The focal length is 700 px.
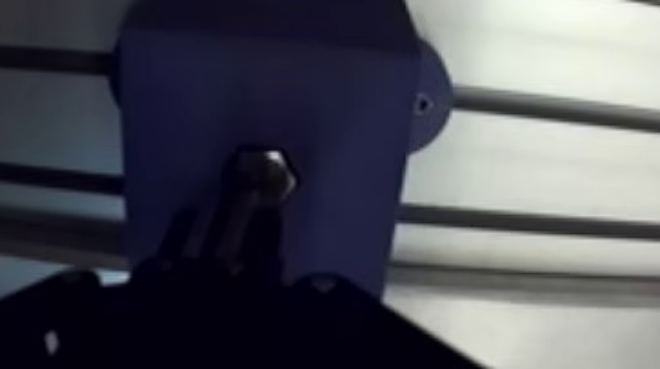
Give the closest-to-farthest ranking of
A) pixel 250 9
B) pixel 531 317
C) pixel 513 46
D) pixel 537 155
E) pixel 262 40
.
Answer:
pixel 262 40
pixel 250 9
pixel 513 46
pixel 537 155
pixel 531 317

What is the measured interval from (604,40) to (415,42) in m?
0.098

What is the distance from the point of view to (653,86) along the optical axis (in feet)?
0.787

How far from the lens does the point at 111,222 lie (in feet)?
0.897

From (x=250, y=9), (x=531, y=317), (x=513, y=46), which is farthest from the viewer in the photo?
(x=531, y=317)

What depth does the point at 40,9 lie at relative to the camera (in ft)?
0.751

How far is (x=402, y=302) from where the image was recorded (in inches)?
11.10

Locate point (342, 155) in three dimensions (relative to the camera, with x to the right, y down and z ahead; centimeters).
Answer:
(0.3, -0.7, 17.8)

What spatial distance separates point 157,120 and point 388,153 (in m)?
0.059

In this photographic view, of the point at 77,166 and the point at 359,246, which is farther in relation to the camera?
the point at 77,166

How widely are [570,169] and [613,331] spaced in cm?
8.3

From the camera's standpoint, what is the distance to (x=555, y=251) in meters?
0.279

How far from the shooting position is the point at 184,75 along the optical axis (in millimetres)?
168

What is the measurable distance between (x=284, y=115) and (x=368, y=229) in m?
0.040

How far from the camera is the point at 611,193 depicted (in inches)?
10.37

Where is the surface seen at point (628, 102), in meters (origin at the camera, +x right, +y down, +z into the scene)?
(0.112, -0.030, 0.243)

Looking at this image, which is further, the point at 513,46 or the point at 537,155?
the point at 537,155

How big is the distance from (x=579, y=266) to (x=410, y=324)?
19.0 centimetres

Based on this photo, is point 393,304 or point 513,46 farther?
point 393,304

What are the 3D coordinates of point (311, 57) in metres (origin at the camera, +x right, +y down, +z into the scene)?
(-0.004, -0.031, 0.166)

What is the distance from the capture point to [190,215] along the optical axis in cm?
17.6

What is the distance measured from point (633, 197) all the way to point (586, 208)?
21mm

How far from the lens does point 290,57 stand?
166mm
